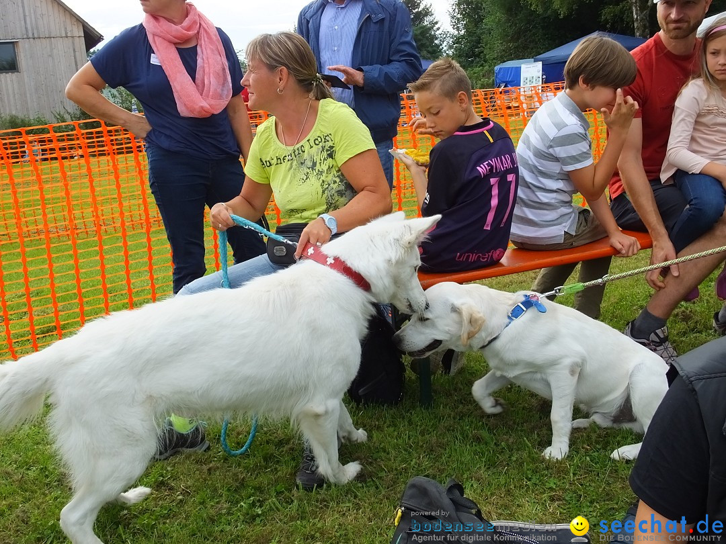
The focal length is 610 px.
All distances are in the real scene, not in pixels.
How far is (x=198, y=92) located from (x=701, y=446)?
11.6 feet

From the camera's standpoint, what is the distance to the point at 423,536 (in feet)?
6.44

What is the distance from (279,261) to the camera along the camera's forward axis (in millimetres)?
3367

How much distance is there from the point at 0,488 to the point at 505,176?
3.19 meters

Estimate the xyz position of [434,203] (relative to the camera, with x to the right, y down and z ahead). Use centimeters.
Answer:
(42, -40, 363)

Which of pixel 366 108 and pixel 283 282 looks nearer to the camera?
pixel 283 282

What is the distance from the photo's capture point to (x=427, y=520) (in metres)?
2.04

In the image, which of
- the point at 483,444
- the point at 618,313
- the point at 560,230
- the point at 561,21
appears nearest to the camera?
the point at 483,444

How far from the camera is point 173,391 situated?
8.12 ft

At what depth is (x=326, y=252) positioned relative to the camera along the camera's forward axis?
286 centimetres

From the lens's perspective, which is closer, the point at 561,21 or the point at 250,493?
the point at 250,493

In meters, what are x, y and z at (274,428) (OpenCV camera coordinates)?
(-0.53, 0.93, 3.64)

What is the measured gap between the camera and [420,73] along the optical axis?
4371 millimetres

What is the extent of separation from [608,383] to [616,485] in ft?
1.66

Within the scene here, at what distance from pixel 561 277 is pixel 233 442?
2.53 meters

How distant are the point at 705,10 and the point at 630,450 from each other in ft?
9.10

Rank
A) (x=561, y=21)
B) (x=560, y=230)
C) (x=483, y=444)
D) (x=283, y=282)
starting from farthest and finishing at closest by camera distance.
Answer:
1. (x=561, y=21)
2. (x=560, y=230)
3. (x=483, y=444)
4. (x=283, y=282)

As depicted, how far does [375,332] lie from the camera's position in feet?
12.1

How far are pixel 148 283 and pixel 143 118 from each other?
323 centimetres

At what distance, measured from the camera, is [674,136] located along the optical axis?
3.90m

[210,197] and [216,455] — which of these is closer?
[216,455]

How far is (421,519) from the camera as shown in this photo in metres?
2.05

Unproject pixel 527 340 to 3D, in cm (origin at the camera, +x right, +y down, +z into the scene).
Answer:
(82, 34, 307)
